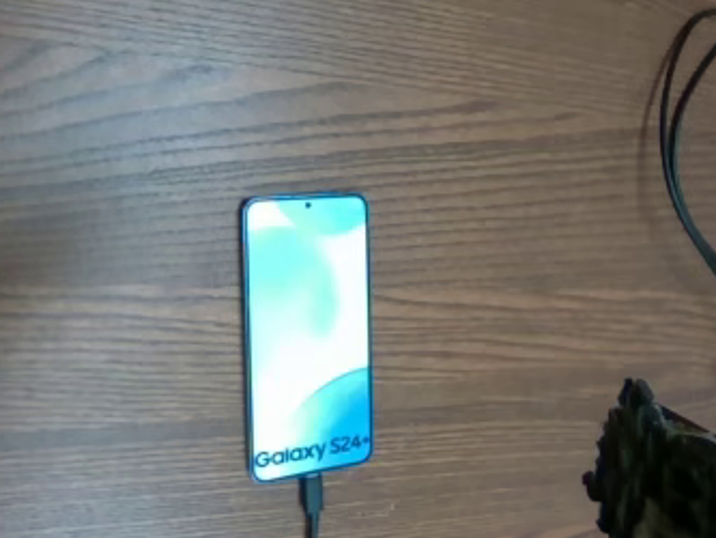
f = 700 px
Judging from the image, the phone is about 15.8cm long.
